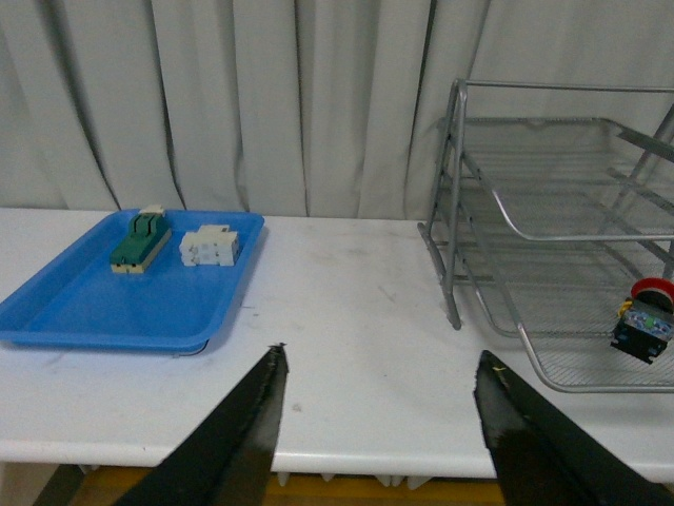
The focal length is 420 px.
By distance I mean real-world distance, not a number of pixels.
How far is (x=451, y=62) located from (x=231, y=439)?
65.2 centimetres

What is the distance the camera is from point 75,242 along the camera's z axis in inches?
24.45

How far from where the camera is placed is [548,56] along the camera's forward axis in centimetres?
60.4

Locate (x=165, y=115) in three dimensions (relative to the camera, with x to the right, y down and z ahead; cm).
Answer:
(-27.6, -23.2, 67.5)

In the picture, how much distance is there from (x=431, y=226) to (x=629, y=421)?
39.9 cm

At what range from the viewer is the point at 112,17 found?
1.918 ft

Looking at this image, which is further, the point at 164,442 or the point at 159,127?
the point at 159,127

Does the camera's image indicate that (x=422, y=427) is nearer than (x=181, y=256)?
Yes

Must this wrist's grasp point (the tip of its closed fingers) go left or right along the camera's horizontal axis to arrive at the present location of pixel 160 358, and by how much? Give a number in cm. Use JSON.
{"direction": "left", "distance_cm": 20.2}

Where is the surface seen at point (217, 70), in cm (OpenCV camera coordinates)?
(-17.6, -27.9, 61.8)

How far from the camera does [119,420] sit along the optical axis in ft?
1.282

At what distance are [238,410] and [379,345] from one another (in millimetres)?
430

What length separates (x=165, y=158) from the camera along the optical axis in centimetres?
70.6

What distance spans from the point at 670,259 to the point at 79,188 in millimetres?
898

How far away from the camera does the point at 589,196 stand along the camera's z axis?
68.7 cm

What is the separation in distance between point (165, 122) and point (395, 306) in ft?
1.550

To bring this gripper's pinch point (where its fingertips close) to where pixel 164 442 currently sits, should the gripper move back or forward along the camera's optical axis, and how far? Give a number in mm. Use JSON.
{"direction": "forward", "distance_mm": 271}

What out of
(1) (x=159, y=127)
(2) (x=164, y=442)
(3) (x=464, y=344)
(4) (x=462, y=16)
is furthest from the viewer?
(1) (x=159, y=127)

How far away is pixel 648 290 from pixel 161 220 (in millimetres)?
644

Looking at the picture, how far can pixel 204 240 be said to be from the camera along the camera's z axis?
2.029 feet

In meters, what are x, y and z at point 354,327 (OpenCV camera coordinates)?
(0.022, 0.084, 0.520)

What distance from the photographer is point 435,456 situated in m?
0.371

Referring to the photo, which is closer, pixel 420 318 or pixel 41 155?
pixel 420 318

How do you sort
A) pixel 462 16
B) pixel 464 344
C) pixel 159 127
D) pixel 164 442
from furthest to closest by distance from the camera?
pixel 159 127
pixel 462 16
pixel 464 344
pixel 164 442

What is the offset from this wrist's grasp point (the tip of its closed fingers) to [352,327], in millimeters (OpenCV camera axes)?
(10, 63, 418)

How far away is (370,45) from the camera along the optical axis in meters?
0.607

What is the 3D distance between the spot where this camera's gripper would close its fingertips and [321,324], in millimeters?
425
